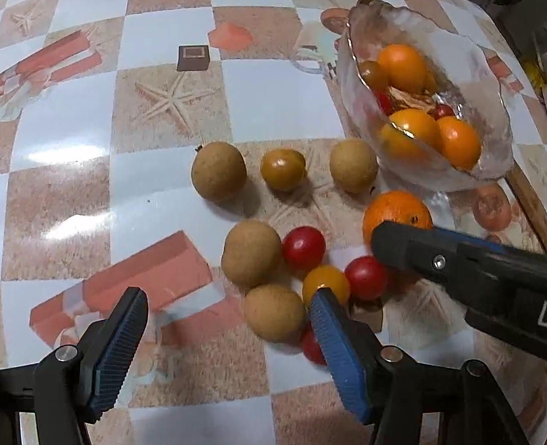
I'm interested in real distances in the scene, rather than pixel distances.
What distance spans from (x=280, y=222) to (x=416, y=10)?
0.272 metres

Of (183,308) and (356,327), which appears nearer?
(356,327)

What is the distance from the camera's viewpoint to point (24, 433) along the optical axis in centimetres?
9.1

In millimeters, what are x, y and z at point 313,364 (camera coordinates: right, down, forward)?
(21, 66, 134)

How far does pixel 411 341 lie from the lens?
0.481ft

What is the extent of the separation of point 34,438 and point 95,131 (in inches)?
6.78

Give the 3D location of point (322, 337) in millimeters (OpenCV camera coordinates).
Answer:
(18, 40, 103)

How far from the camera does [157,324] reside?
0.125 meters

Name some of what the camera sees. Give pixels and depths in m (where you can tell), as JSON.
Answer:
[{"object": "small brown square", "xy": [193, 57], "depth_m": 0.167}, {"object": "yellow tomato", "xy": [326, 281]}, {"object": "amber tomato", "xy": [282, 169], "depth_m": 0.141}]

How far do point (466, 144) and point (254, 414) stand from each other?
0.179 m

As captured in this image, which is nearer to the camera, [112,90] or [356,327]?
[356,327]

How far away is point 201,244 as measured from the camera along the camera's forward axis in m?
0.139

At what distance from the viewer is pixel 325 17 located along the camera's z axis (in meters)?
0.203

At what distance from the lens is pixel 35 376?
0.054 meters

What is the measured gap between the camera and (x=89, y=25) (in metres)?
0.161

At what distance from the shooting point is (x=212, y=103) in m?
0.160

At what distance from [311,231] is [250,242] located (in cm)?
2.9

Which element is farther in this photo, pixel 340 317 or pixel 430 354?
pixel 430 354
